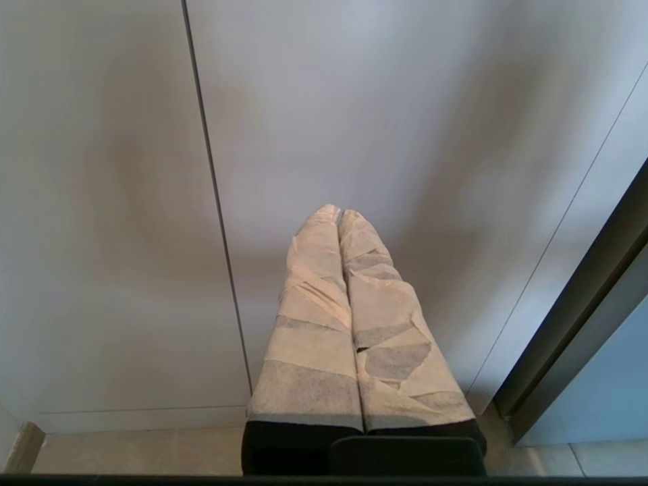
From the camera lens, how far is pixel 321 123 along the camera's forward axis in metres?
0.468

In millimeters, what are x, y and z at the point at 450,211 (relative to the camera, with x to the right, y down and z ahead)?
(162, -41, 579)

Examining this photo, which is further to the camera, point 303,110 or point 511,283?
point 511,283

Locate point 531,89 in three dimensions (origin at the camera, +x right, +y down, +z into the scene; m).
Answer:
(0.215, -0.160, 0.470)

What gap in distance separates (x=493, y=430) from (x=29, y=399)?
0.986 metres

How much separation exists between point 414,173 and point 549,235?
0.800ft

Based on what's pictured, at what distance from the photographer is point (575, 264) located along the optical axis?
67.8 centimetres

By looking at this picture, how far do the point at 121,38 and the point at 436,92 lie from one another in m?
0.307

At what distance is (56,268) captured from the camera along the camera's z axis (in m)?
0.571

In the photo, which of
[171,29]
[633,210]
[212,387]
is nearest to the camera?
[171,29]

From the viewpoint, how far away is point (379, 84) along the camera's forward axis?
0.446 m

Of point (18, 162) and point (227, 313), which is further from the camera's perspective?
point (227, 313)

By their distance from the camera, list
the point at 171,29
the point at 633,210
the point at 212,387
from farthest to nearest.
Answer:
the point at 212,387 > the point at 633,210 > the point at 171,29

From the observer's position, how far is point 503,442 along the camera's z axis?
1.001m

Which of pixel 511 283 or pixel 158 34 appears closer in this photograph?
pixel 158 34

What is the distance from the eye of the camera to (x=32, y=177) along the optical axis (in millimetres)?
468

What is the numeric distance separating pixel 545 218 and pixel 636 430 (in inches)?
27.31

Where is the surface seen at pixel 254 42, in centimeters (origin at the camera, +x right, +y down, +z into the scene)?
(-6.4, -18.4, 40.0)

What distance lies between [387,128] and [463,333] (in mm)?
458

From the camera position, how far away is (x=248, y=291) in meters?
0.653

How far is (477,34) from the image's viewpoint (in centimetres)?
42.3

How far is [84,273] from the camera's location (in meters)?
0.584

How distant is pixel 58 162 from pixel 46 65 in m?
0.109
